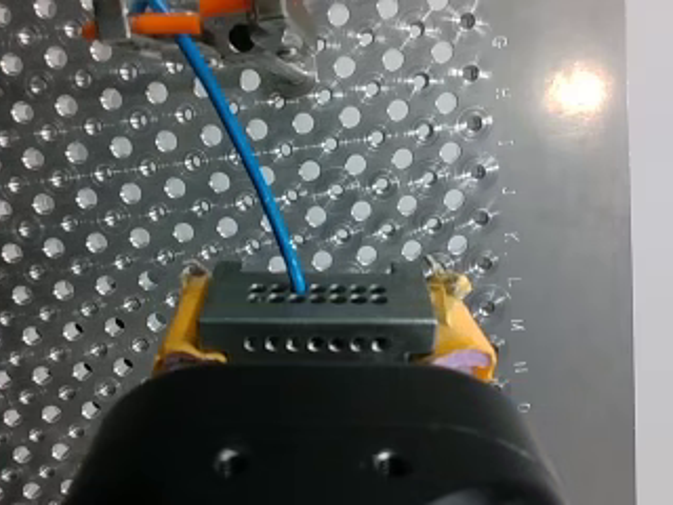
Q1. What is the distance between the camera and point (427, 112), in centimetres?
A1. 29.3 centimeters

Q2. From this vantage point, how far off is point (562, 276), in centimetres?
A2. 30.6 centimeters

Q3. If I'm looking through this camera, how far away is point (592, 415), in centimetres?
A3. 32.0 centimeters

Q4. Find the real distance, not the image one, between point (592, 415) and point (562, 276). Give it in centimetres.
A4. 7.4 centimeters

Q5. Estimate the distance that separates point (5, 171) and point (131, 356). Give it in centimetres.
A5. 10.5 centimeters

Q6. Please report the distance between the lens and point (131, 356). Give it in centimetres.
A6. 31.5 centimeters

Q7. What's the distance between point (537, 22) and point (102, 322), in centimetres?
A7. 24.7 centimeters

Q8. please estimate depth for point (537, 22)
Give it in centimetres.
A8. 28.3 centimeters

